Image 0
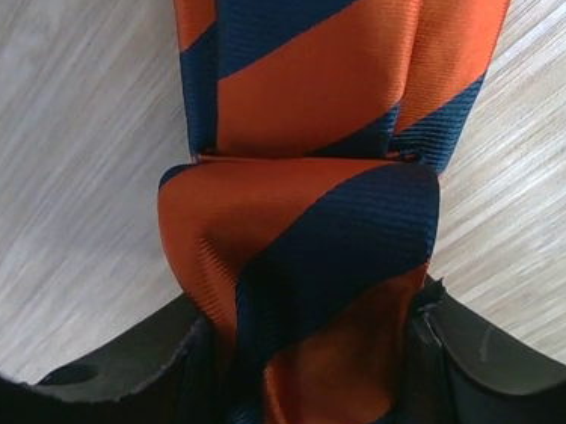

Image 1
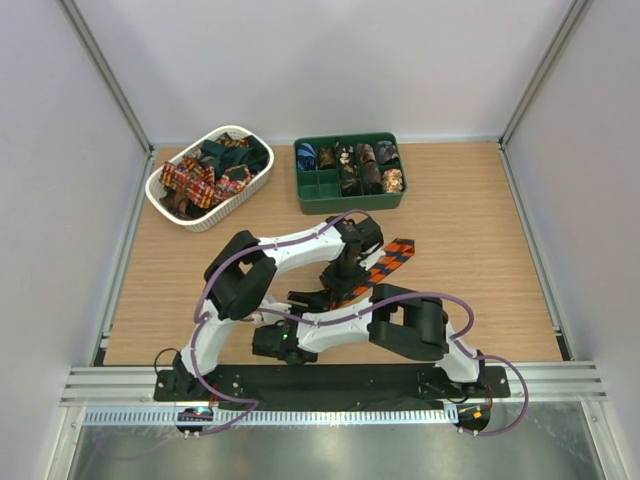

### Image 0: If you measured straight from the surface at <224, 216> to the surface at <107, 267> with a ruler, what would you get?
73 millimeters

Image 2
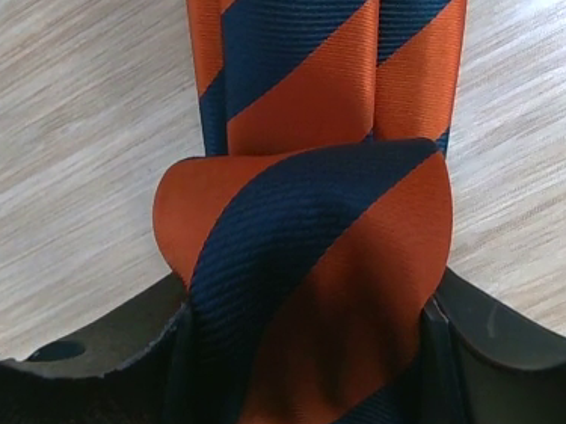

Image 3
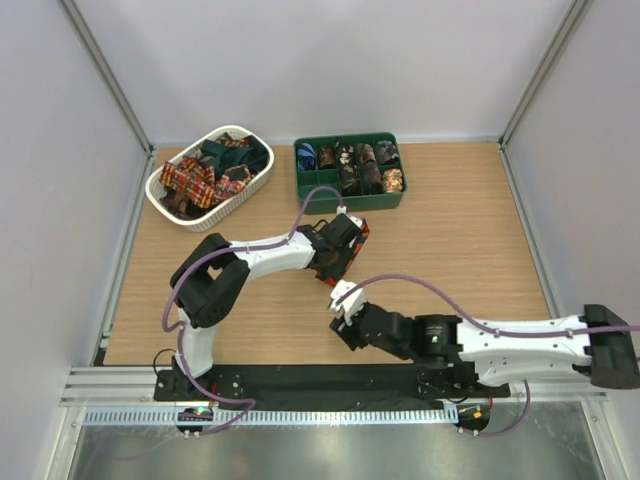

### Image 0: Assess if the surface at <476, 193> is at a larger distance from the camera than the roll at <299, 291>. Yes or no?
Yes

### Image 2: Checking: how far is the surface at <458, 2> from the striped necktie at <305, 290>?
73 millimeters

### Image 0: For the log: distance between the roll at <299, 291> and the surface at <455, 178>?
57 millimeters

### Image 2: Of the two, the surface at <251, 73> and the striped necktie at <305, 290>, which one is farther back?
The surface at <251, 73>

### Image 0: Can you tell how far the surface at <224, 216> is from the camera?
98 millimeters

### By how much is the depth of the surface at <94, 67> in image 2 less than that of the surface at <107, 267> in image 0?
21 millimeters

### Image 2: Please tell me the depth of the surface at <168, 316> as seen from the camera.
88 millimeters

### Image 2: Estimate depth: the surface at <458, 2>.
124 millimeters

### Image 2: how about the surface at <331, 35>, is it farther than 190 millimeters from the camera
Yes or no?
No

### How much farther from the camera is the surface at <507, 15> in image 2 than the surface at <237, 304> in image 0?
32 millimeters

